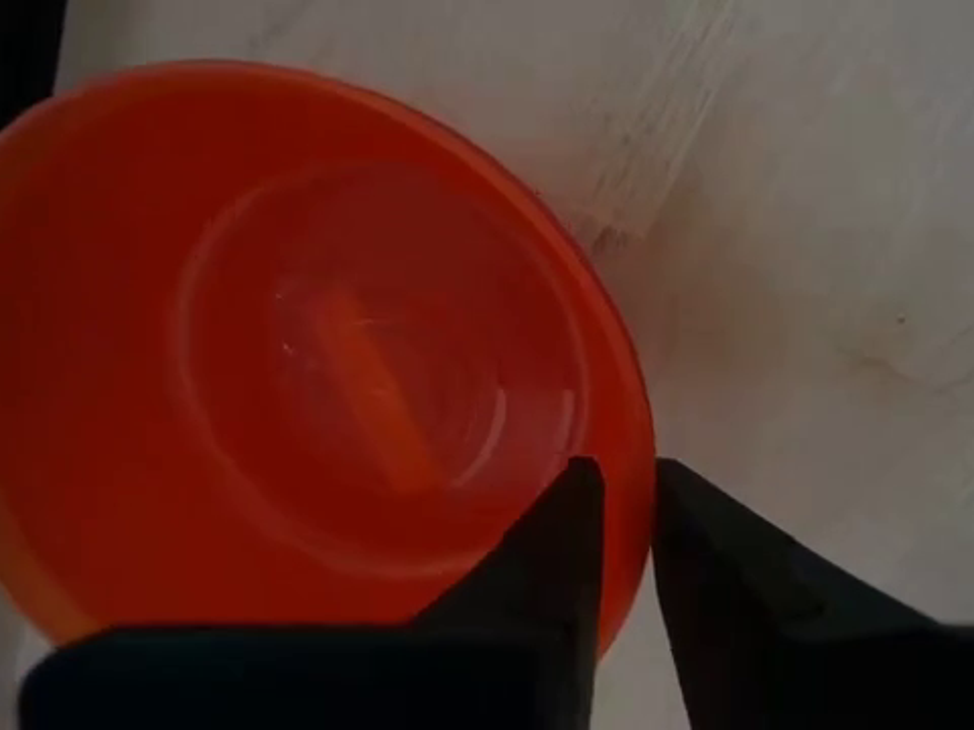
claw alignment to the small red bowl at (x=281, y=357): left 0.072 meters, up 0.011 meters
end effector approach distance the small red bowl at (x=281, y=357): 0.034 meters
